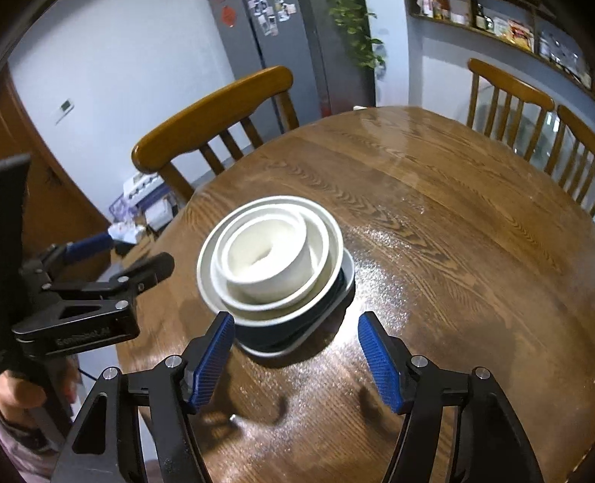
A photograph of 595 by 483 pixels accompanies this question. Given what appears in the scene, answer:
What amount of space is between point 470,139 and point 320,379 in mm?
534

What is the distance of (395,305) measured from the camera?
21.9 cm

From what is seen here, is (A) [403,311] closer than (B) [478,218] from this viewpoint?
Yes

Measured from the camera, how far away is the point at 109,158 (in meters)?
1.148

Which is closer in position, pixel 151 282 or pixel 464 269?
pixel 151 282

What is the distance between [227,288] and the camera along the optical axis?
7.47 inches

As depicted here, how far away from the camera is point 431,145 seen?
1.217 ft

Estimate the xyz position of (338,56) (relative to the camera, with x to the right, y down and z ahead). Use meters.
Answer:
(0.206, -0.936, 0.891)

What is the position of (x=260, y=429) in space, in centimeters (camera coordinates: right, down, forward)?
(-3.6, 17.7, 16.8)

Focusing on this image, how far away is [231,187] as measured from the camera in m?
0.392

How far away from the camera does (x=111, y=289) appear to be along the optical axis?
0.103 m

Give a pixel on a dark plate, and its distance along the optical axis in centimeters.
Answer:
(261,333), 19.4 centimeters

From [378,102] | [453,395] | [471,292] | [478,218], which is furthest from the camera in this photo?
[378,102]

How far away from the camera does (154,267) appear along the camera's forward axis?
132mm

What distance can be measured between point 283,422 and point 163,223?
1.456 meters

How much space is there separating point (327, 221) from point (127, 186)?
5.287 ft

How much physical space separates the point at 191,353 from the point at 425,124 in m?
0.568

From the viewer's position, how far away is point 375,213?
0.296 m
